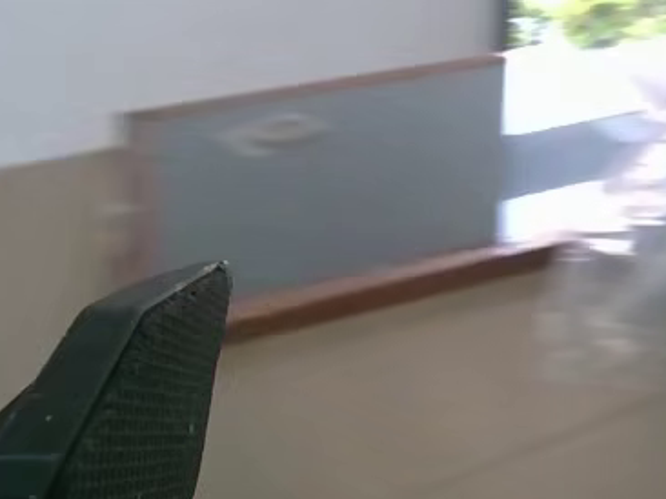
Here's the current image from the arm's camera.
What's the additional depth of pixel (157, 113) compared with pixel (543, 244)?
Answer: 20.3 cm
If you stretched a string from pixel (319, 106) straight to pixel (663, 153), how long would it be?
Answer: 22.5 cm
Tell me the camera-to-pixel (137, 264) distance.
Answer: 37.2 cm
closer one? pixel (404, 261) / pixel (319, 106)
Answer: pixel (404, 261)
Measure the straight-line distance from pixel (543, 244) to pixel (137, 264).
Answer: 20.0 cm
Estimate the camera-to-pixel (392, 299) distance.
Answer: 32.1 cm
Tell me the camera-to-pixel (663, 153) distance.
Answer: 38.0 cm
